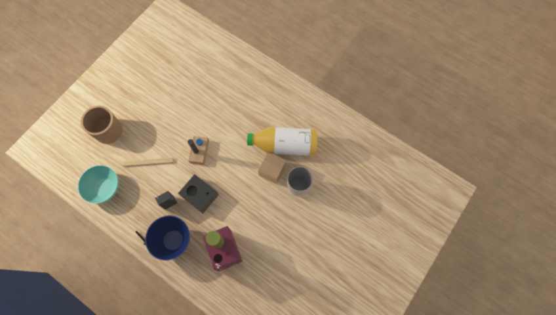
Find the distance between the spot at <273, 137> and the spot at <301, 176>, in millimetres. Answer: roughly 115 millimetres
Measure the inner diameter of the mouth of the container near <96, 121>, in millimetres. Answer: roughly 65 millimetres
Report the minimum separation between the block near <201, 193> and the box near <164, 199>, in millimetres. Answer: roughly 13 millimetres
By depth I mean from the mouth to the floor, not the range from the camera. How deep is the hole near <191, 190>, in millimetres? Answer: roughly 15 millimetres
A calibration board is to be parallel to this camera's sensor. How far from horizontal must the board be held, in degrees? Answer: roughly 18°
